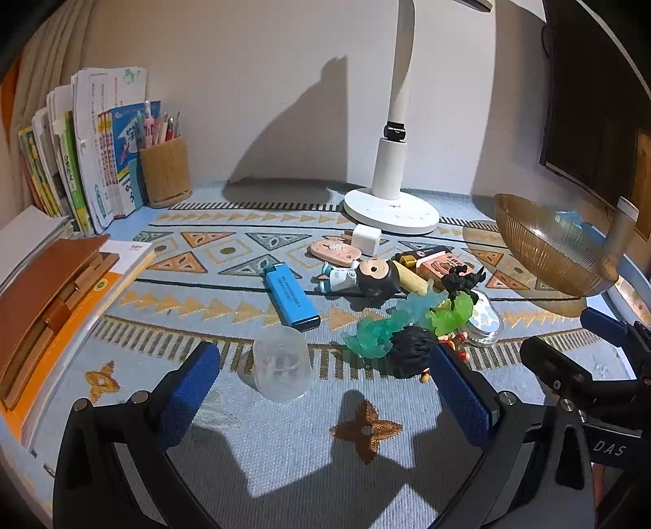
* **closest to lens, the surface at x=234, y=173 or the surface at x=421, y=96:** surface at x=421, y=96
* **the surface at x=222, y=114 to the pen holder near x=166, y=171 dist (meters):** 0.152
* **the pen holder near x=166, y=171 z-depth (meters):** 0.354
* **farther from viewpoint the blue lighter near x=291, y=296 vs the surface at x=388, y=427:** blue lighter near x=291, y=296
